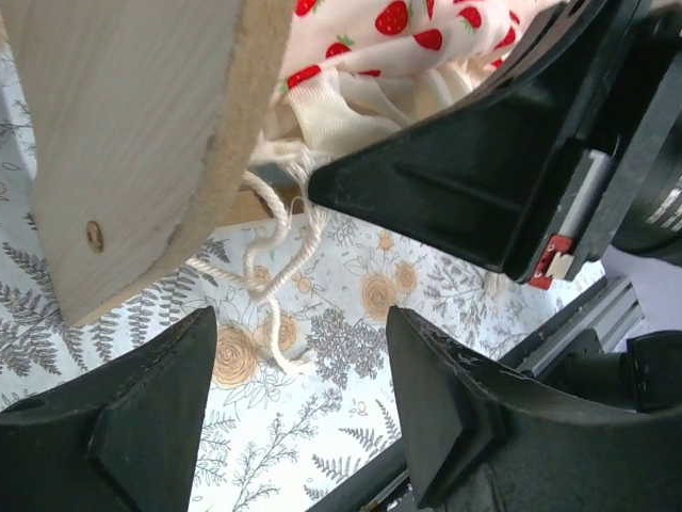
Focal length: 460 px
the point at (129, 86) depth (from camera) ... 4.6 in
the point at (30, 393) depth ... 8.4 in
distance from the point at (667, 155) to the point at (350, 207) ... 4.3 in
